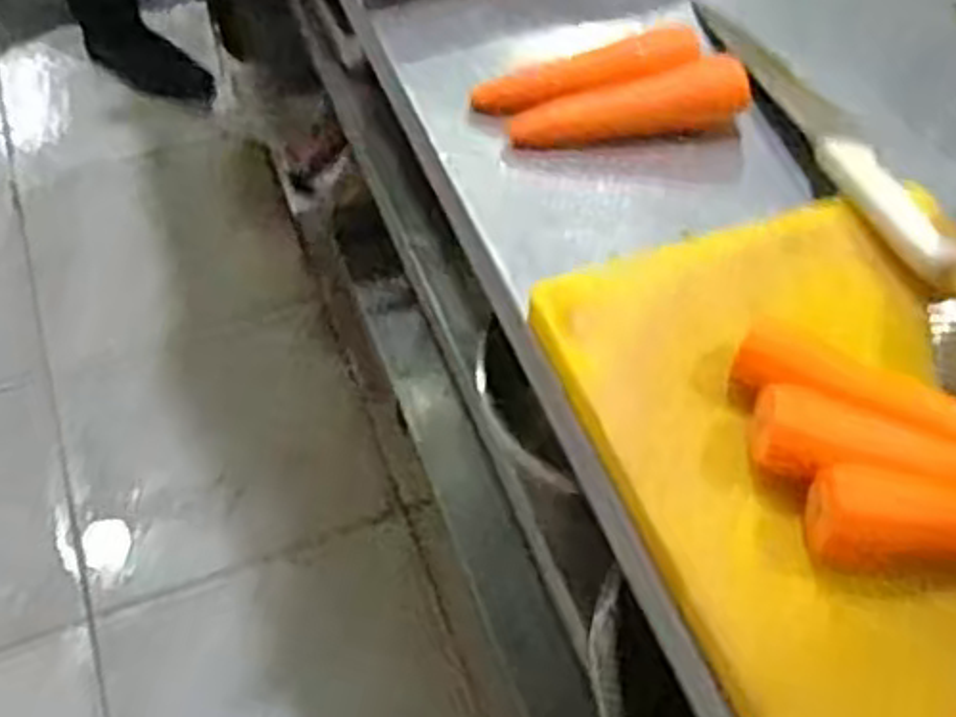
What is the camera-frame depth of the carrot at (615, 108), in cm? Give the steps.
Edges: (511, 147), (747, 74)
Physical size across the line of sight ≈ 18.5 cm
Apparent size = sqrt((747 - 511)^2 + (147 - 74)^2) = 247 px
Focal length ≈ 1160 px
Depth = focal length * physical size / apparent size = 1160 * 18.5 / 247 = 86.9 cm
